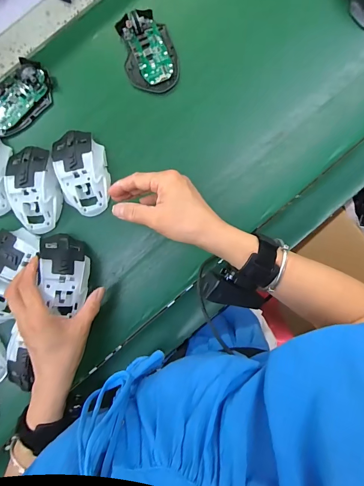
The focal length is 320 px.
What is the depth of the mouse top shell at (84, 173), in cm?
44.0
